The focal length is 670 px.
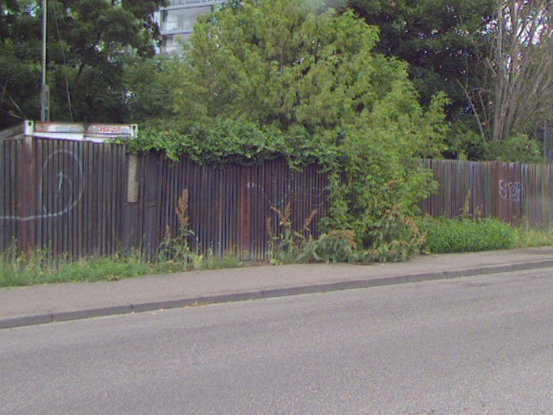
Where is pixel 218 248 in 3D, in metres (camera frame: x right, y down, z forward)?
(-1.04, 0.69, 11.93)

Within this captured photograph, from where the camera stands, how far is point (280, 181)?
12873mm

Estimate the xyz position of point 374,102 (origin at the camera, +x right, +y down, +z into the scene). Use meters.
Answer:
(2.29, -2.38, 15.62)

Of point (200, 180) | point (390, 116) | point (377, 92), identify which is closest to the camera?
point (200, 180)

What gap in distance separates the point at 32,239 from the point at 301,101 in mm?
6848

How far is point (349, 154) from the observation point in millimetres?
13715

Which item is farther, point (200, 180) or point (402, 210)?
point (402, 210)

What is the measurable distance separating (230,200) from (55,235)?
3.36m

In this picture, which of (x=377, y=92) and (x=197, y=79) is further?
(x=377, y=92)

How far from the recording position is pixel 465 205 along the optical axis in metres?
16.5

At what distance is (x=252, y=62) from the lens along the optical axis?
15.0m

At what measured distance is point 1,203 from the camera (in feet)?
31.4

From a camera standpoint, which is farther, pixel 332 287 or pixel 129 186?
pixel 129 186

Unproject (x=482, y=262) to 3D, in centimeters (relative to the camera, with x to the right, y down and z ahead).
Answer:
(383, 98, 1267)

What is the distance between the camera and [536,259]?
13.7m

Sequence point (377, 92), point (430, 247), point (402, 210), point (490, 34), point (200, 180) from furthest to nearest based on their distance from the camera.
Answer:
point (490, 34), point (377, 92), point (430, 247), point (402, 210), point (200, 180)

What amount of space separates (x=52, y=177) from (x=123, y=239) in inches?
59.8

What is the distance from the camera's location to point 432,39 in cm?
1888

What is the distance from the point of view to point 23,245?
382 inches

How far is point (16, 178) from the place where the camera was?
9.67 m

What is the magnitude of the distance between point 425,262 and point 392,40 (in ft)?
35.2

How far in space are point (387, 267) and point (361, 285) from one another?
1319 millimetres

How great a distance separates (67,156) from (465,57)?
16.6 meters
